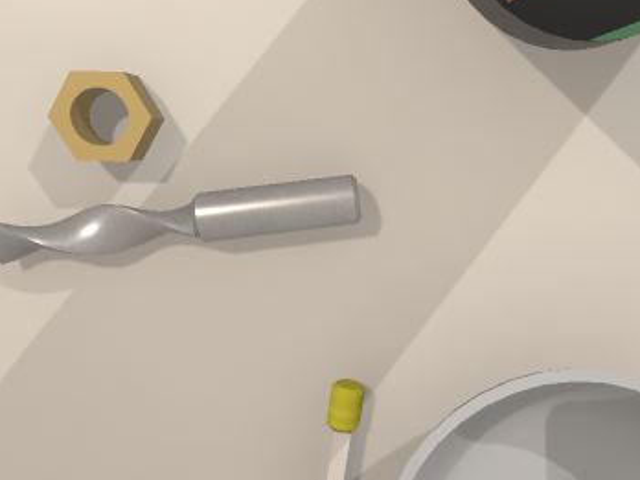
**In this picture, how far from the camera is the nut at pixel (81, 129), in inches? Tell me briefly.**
5.6 inches, roughly.

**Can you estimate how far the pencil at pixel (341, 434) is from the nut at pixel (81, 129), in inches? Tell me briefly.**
About 3.7 inches.

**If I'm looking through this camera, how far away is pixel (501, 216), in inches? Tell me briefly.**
5.8 inches, roughly.

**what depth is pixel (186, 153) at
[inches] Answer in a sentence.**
The camera is 5.8 inches from pixel (186, 153).

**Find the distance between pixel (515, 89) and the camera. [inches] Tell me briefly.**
Estimated at 5.6 inches.

